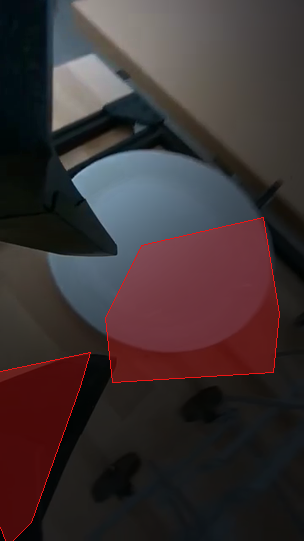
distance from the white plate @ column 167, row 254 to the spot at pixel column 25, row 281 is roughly 6 inches
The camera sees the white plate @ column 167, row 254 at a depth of 12 inches.
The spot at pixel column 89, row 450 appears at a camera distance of 9 inches.
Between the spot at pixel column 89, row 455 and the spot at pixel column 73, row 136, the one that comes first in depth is the spot at pixel column 89, row 455.
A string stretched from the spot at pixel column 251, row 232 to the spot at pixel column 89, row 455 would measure 11 inches.
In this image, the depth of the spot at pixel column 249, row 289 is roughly 11 inches.
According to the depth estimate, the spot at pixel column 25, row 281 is 11 inches from the camera.
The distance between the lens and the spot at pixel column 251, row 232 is 12 inches.
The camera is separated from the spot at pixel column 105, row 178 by 12 inches.
